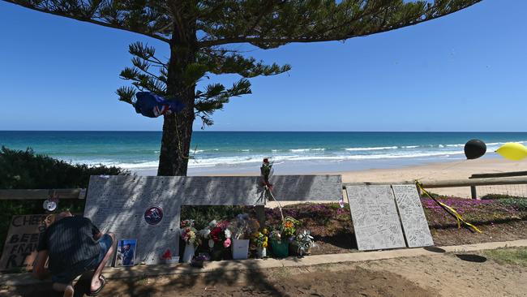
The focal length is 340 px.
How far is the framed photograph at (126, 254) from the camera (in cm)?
368.2
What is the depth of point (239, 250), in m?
3.95
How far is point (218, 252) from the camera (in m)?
3.96
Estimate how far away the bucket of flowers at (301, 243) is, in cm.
408.2
